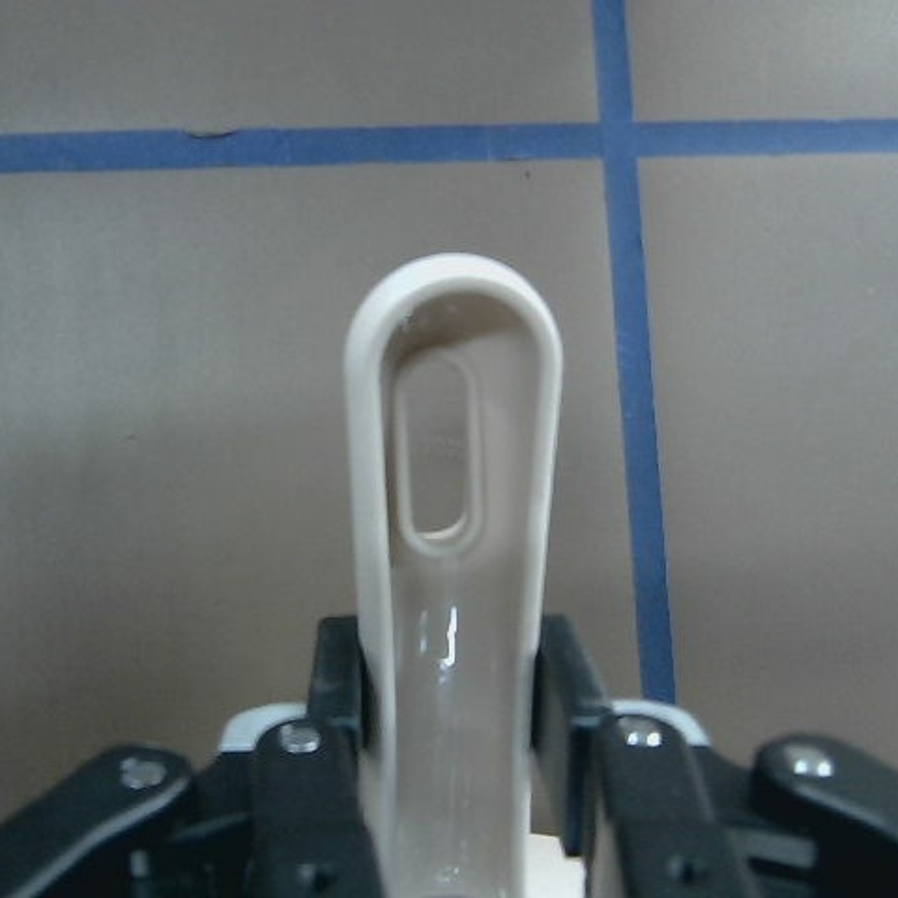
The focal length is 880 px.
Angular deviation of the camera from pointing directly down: 11°
